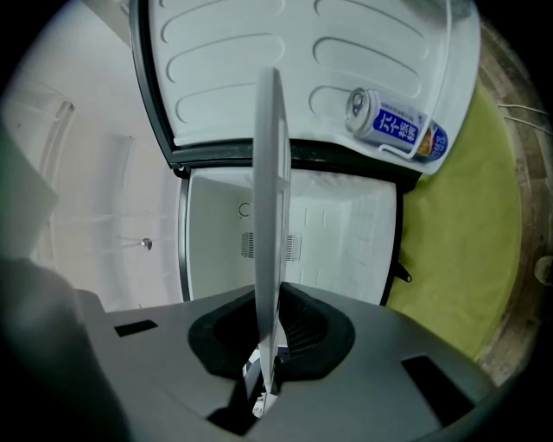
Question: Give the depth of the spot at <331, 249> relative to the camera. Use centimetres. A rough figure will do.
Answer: Roughly 42 cm.

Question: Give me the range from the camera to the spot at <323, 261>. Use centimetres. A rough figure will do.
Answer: Roughly 42 cm.

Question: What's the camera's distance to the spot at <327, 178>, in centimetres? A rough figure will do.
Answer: Roughly 22 cm.

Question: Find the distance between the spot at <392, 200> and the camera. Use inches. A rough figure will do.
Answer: Roughly 8 in.

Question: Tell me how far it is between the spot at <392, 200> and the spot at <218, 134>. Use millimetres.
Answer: Roughly 332 mm.

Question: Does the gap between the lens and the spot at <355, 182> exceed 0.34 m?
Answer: No.

